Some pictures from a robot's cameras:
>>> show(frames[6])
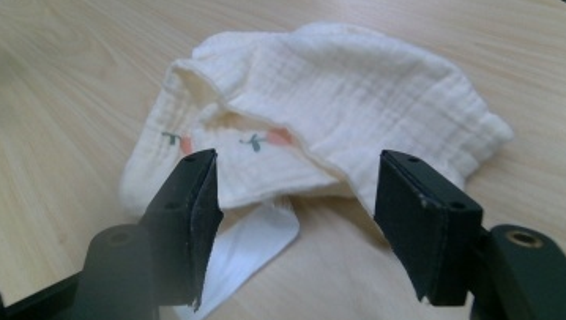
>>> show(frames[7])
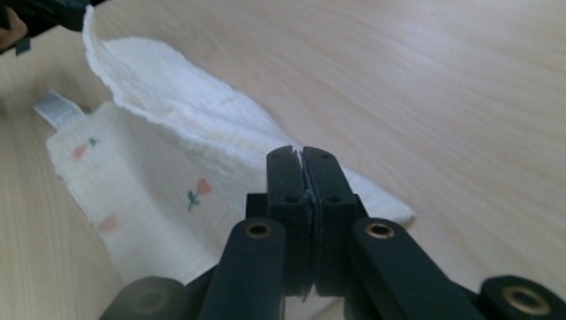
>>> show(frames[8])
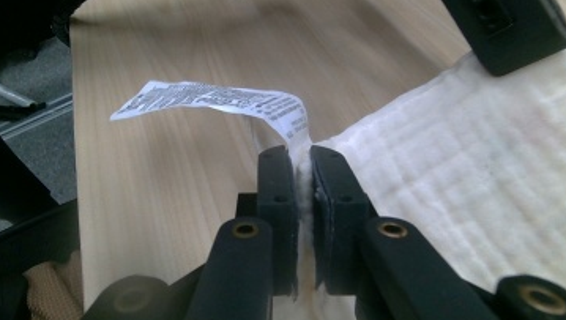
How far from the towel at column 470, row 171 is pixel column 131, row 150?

153 mm.

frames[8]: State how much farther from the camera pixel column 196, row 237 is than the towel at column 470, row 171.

21 mm.

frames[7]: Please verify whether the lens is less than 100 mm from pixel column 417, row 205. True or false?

False.

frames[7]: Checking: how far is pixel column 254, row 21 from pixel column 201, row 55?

73 mm.

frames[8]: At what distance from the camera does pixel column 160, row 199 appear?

156 mm.

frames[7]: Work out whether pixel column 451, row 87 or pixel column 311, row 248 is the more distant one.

Pixel column 451, row 87.

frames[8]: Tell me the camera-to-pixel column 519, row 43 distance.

123 mm.

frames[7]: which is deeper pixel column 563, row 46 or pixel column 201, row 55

Pixel column 201, row 55.

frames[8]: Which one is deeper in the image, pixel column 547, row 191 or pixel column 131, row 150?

Pixel column 131, row 150.

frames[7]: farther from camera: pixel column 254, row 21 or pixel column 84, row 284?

Pixel column 254, row 21.

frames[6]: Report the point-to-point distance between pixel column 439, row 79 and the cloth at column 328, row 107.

59 mm.

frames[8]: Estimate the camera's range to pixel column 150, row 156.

170 mm.

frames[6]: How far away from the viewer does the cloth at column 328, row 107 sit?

190 mm.

